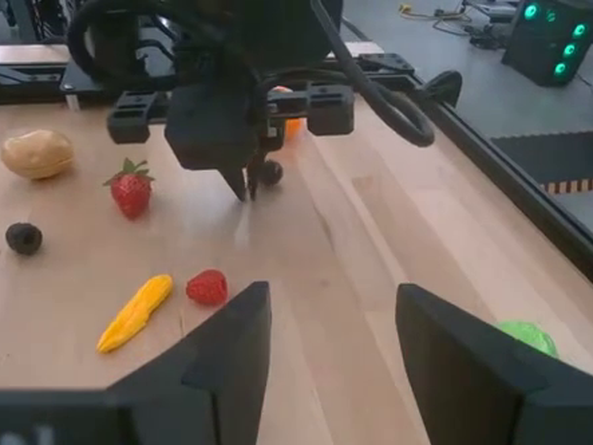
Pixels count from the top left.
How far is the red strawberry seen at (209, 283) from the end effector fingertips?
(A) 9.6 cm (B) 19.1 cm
B
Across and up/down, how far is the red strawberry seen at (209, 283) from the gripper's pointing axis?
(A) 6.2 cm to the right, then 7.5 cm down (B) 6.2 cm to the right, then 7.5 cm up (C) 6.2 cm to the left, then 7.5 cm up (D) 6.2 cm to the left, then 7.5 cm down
D
